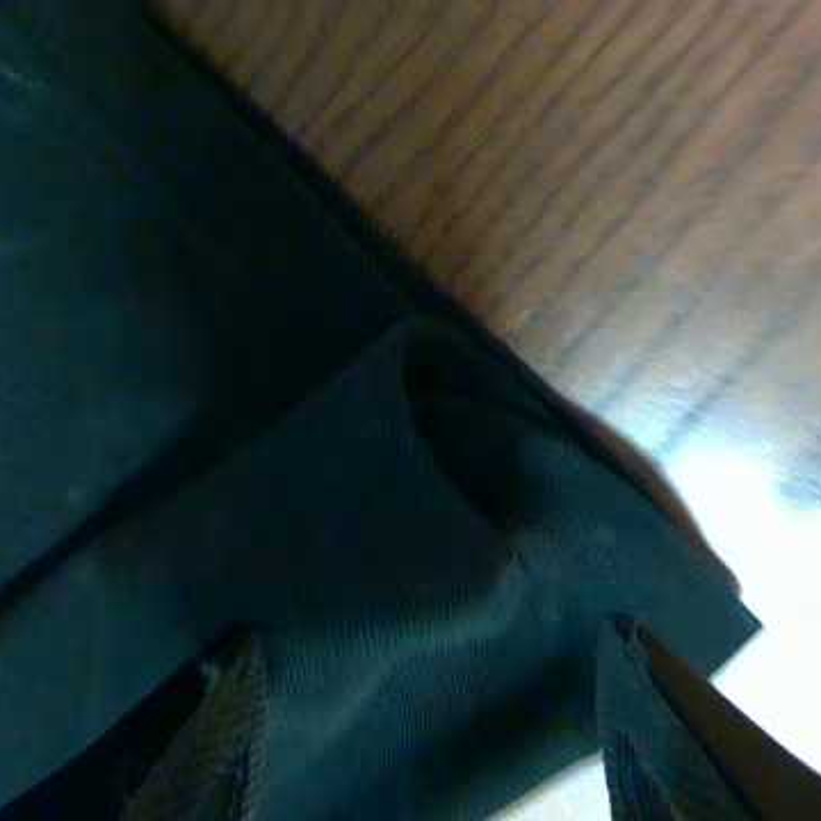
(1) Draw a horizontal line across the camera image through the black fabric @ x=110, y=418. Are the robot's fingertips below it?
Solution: Yes.
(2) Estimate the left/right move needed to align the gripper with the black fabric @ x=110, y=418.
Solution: 5.5 cm left.
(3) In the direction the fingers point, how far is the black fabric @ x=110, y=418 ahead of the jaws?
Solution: 4.3 cm from the fingertips.
